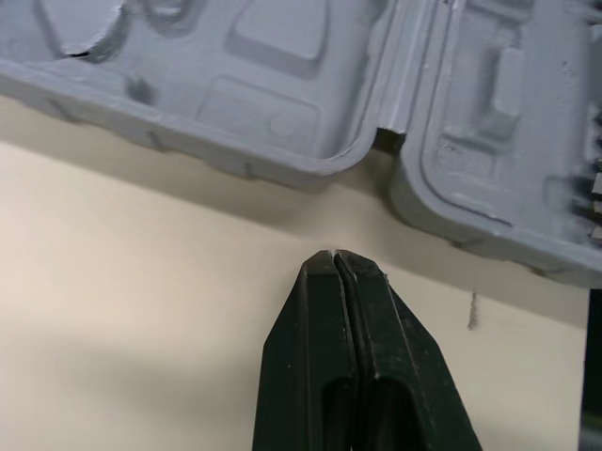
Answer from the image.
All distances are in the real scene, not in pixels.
Measured point to point, the spot at pixel x=388, y=109 and the spot at pixel x=71, y=13 are nine centimetres apart.
Measured point to point, the spot at pixel x=296, y=19 and the spot at pixel x=261, y=160 are six centimetres apart.
Measured point to point, the spot at pixel x=150, y=83 and the spot at pixel x=435, y=20 are nine centimetres apart.
The z-distance from the camera to the spot at pixel x=261, y=160 is nine centimetres.
The depth at the spot at pixel x=150, y=83 is ten centimetres.
The spot at pixel x=71, y=13 is at a depth of eleven centimetres.
Measured from the camera, the spot at pixel x=388, y=109 is ten centimetres away.
